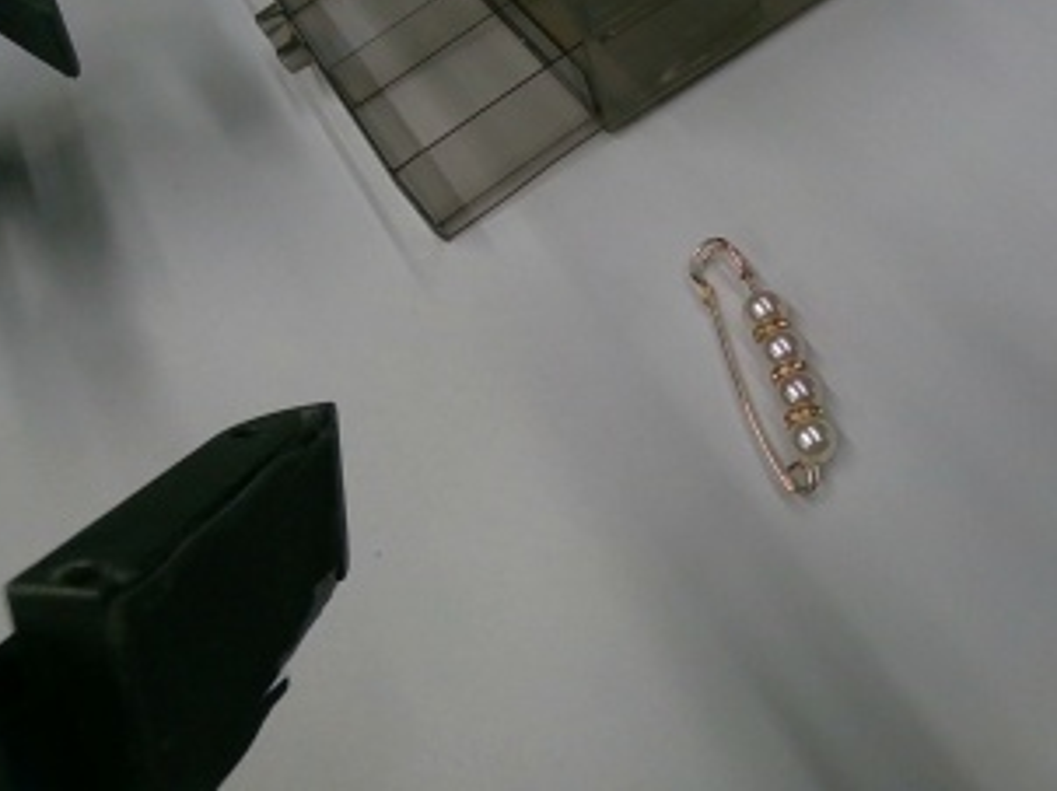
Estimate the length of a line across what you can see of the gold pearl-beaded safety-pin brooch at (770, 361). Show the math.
True span ≈ 2.0 cm
Edge pixels: (729, 377), (801, 350)
Apparent span = sqrt((801 - 729)^2 + (377 - 350)^2) = 77 px
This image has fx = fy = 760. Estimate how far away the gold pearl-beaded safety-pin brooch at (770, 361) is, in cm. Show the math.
Depth = focal length * true span / apparent span = 760 * 2.0 / 77 = 19.7 cm
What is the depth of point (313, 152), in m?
0.276
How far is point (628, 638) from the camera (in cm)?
17.5
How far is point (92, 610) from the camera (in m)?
0.053
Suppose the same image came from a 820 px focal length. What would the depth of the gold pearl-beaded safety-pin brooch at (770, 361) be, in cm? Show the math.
Depth = focal length * true span / apparent span = 820 * 2.0 / 77 = 21.3 cm
